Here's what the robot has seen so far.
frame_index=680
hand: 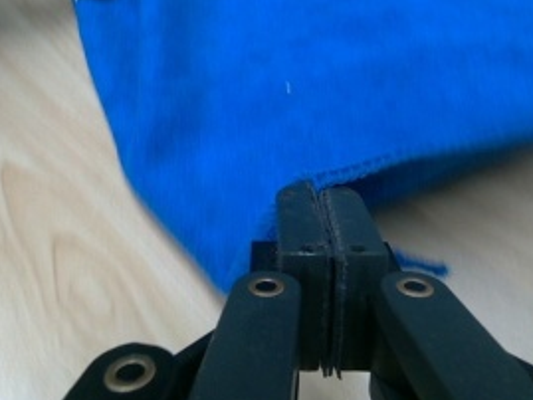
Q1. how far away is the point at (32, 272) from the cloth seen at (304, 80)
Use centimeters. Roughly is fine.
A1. 14

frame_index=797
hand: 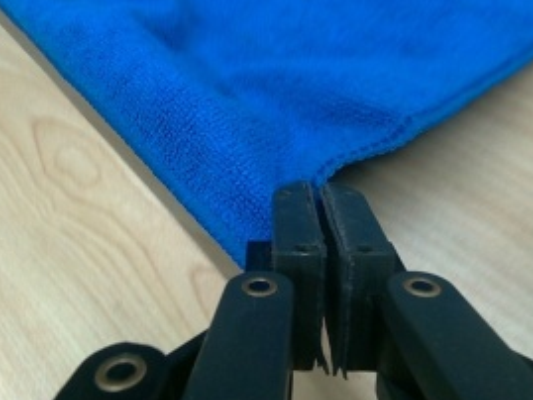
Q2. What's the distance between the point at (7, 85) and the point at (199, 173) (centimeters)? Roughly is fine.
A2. 11

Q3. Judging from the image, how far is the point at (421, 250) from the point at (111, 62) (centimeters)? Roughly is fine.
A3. 13

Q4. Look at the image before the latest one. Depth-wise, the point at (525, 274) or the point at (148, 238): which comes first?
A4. point at (525, 274)

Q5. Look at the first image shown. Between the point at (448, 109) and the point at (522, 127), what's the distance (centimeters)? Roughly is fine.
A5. 3

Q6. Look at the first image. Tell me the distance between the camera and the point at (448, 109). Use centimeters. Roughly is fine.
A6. 17

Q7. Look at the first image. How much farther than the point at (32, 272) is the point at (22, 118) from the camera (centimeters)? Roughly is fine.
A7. 5

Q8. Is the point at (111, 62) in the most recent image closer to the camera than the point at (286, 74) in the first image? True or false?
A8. true

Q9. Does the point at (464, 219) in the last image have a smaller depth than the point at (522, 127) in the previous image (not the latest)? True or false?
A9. true

